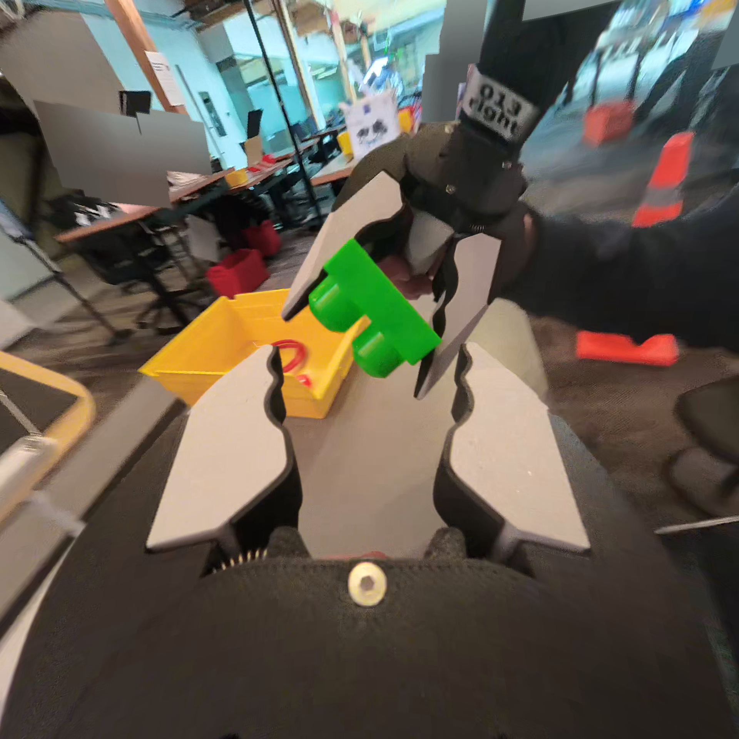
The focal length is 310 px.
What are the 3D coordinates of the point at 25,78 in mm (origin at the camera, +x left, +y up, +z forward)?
(5277, 4463, 4752)

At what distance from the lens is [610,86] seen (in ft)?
13.386

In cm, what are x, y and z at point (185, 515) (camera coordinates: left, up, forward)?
(3.7, -3.0, 6.3)

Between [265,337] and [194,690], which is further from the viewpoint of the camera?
[265,337]

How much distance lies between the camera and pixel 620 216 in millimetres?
2031

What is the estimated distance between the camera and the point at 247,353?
2.063ft

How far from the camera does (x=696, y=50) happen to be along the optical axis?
2.557 meters

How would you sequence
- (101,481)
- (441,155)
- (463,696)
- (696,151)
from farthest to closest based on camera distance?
(696,151)
(101,481)
(441,155)
(463,696)

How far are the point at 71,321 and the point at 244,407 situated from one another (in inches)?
196.44

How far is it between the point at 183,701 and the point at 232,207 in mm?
3688

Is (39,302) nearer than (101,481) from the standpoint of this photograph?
No

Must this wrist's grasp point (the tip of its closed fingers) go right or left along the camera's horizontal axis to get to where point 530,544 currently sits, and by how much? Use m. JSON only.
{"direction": "right", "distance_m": 0.030}

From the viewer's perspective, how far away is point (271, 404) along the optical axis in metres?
0.094

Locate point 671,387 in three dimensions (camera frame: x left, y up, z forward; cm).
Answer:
(-104.6, -6.3, 107.4)

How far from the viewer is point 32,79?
4.745 metres

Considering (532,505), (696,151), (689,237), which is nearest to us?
(532,505)

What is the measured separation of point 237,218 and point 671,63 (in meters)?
4.284

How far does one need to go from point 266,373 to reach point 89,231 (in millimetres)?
2656

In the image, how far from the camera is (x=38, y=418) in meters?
0.285

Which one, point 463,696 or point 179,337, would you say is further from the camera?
point 179,337

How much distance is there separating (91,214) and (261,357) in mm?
2832

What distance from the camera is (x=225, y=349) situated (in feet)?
1.969

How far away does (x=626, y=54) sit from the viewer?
13.207 ft

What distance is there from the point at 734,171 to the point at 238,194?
373.2cm

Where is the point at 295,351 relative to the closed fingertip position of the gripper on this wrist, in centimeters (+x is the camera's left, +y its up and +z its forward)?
(13.8, 2.4, 43.6)

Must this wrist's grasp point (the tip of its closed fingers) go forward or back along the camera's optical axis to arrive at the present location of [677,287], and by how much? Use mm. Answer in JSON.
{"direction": "forward", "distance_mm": 127}

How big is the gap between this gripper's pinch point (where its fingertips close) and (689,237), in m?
0.310
